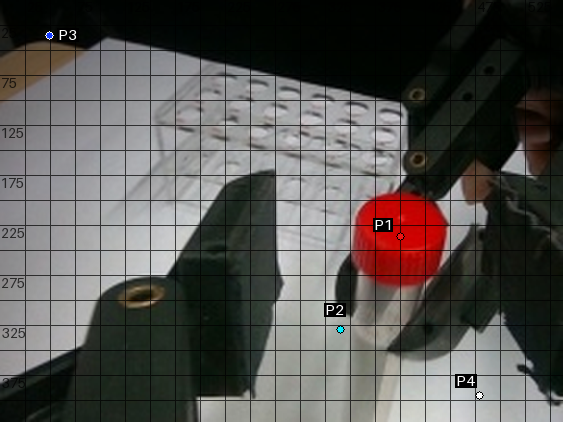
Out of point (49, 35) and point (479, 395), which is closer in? Point (479, 395), I think.
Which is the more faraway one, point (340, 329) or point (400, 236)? Farther: point (340, 329)
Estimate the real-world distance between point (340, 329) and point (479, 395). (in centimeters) I get 8.2 cm.
